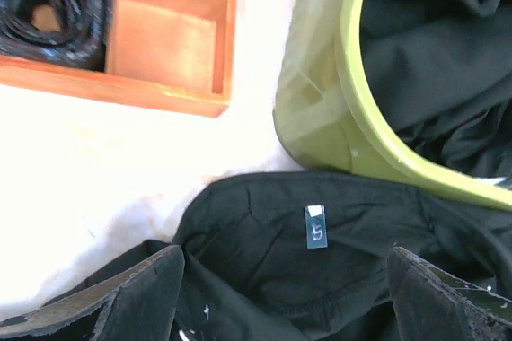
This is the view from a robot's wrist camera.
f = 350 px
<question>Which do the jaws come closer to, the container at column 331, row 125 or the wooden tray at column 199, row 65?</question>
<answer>The container sits closer.</answer>
